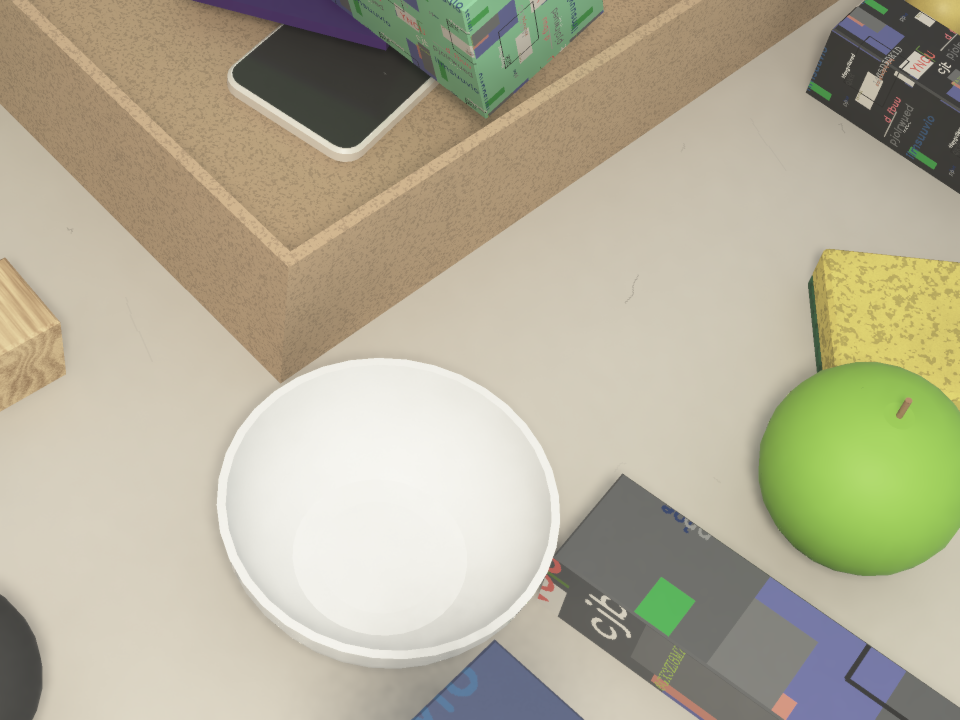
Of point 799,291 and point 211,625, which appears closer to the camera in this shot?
point 211,625

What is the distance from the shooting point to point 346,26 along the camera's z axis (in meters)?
0.741

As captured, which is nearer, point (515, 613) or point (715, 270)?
point (515, 613)

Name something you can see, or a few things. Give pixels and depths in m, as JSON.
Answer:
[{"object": "bowl", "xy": [387, 512], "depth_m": 0.643}]

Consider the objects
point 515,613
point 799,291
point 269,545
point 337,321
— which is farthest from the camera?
point 799,291

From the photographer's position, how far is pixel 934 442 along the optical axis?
2.007 feet

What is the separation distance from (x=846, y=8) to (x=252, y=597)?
1.448 feet

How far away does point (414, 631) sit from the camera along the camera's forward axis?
0.616 m

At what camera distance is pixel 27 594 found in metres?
0.610

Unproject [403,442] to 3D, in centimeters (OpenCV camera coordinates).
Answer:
(-2.9, 3.1, 64.9)

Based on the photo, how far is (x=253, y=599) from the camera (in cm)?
57.7

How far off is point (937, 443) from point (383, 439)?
0.201m

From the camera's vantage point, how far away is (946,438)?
615 mm

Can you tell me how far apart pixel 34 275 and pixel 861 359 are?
0.330 meters

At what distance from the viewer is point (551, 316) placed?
27.95 inches

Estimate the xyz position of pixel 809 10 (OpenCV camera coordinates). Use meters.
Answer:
(0.156, -0.166, 0.820)

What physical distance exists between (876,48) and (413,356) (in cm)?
25.4

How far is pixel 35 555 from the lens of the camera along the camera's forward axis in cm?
61.9
